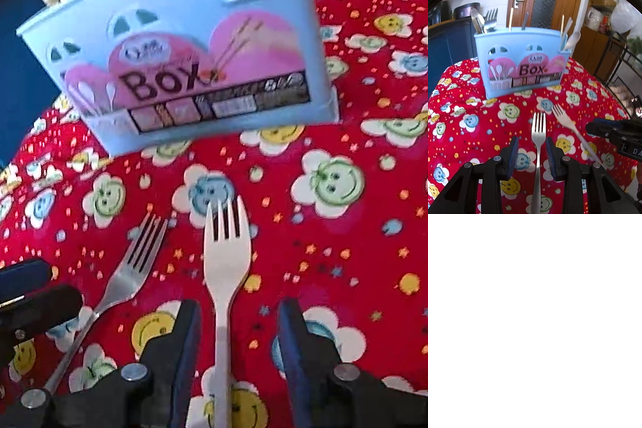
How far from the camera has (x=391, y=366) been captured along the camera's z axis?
4.36 inches

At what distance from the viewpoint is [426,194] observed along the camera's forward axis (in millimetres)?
147

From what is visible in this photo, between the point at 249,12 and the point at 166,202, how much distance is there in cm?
12.1

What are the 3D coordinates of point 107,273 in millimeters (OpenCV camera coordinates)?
(-65, 36, 199)

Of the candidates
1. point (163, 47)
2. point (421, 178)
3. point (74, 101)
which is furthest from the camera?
point (74, 101)

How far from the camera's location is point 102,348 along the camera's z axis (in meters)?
0.167

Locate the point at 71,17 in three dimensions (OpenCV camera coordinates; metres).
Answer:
(-0.087, -0.118, 0.167)

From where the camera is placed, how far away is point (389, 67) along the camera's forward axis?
0.232 metres

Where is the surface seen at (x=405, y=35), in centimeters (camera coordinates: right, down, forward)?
(17.5, -16.9, 24.8)

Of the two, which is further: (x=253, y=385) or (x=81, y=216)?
(x=81, y=216)

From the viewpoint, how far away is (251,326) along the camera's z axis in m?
0.147

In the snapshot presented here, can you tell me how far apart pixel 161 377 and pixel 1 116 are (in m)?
0.671

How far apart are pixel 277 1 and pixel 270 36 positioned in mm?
21

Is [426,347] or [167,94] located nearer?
[426,347]

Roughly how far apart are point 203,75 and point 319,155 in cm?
8.2

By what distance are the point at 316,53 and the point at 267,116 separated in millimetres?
53

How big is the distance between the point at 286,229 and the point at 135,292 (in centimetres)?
8.9

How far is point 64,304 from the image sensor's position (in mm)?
146

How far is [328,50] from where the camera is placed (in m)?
0.272

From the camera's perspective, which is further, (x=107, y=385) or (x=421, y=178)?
(x=421, y=178)

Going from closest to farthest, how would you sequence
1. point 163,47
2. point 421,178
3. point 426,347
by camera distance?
point 426,347 → point 421,178 → point 163,47

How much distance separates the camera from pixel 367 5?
0.286 meters

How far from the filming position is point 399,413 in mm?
62
